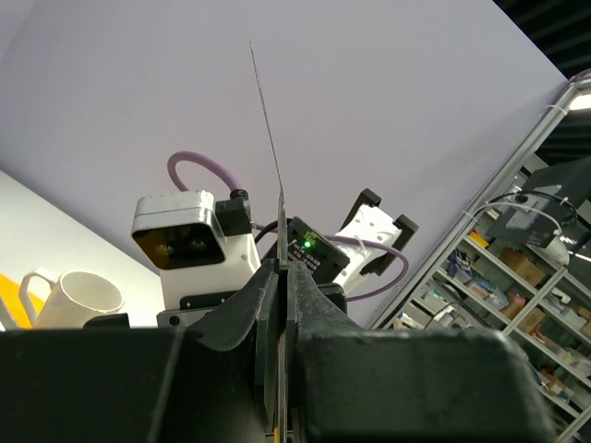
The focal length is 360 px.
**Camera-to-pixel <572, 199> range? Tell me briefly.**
758 millimetres from the camera.

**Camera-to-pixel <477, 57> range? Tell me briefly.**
804 millimetres from the camera.

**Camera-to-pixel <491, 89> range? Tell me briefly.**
820 millimetres from the camera.

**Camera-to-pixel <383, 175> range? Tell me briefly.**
849 millimetres from the camera.

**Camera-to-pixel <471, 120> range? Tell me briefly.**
833 millimetres from the camera.

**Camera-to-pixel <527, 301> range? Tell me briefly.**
3856 millimetres from the camera.

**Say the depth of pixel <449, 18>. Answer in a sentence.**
It's roughly 784 millimetres from the lens.

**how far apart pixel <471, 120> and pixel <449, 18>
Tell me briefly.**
Somewhere around 226 millimetres.

